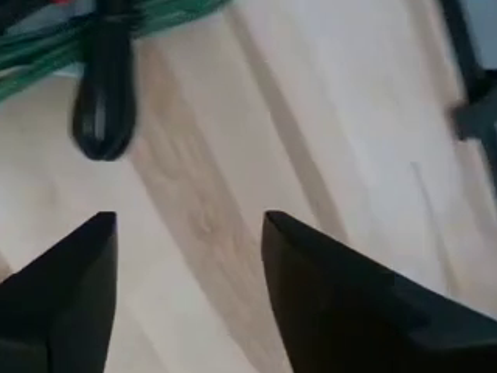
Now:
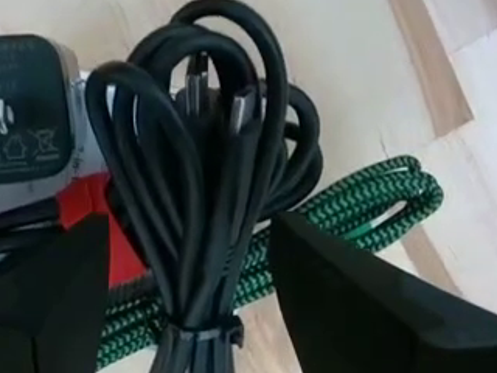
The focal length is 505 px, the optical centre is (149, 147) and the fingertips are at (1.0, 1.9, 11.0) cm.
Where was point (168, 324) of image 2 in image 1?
[94, 18]
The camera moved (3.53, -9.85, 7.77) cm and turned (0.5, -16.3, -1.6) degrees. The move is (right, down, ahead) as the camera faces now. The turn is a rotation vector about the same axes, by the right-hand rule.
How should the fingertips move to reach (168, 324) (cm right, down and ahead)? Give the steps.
Same point in image 1: (94, 18)
Lens distortion: small
With the camera's turn undone = (94, 18) rotated by (-0.5, 16.3, 1.6) degrees = (242, 22)
Parallax in y = 22 - 324 = -302 px
Pixels from centre = 22 - 147 = -125 px
Depth = (focal length × move down - pixels from centre × move ahead) / parallax = (505 × (-9.85) - (-125) × 7.77) / (-302) = (-4974.25 - (-971.25)) / (-302) = -4003 / (-302) = 13.3 cm
Right of the camera = (x - centre x) × depth / focal length = (168 - 149) × 13.3 / 505 = 0.5 cm
Down from the camera = (y - centre y) × depth / focal length = (324 - 147) × 13.3 / 505 = 4.7 cm
Offset = (right, down, depth) - fingertips = (0.5, 4.7, 13.3) - (1.0, 1.9, 11.0) = (-0.5, 2.8, 2.3) cm
Between the fingers? no
